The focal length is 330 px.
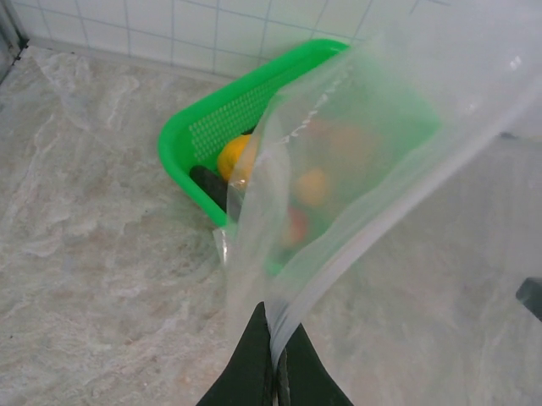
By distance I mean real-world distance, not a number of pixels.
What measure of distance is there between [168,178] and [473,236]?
0.49 metres

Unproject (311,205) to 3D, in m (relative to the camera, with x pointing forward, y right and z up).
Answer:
(0.269, 0.033, 0.000)

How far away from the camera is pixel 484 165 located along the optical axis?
61.7cm

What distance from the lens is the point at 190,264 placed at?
0.42m

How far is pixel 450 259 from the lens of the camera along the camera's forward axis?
50.4 cm

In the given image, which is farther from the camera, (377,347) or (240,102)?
(240,102)

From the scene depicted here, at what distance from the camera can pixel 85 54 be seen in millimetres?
551

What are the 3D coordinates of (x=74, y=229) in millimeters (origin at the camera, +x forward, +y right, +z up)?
(414, -247, -32)

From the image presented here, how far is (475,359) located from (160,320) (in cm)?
41.2

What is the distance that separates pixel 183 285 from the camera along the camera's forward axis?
410 mm

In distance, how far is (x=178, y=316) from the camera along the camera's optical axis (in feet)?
1.29

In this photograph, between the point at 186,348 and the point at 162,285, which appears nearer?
the point at 186,348

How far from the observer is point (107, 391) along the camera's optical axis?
34.4 centimetres

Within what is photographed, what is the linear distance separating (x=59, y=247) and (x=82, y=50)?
0.36 meters

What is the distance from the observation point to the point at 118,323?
0.38 metres

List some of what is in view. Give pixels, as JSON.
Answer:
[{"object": "zip-top bag", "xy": [381, 212]}]

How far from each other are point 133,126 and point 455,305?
542 millimetres

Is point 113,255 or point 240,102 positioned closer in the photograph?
point 113,255
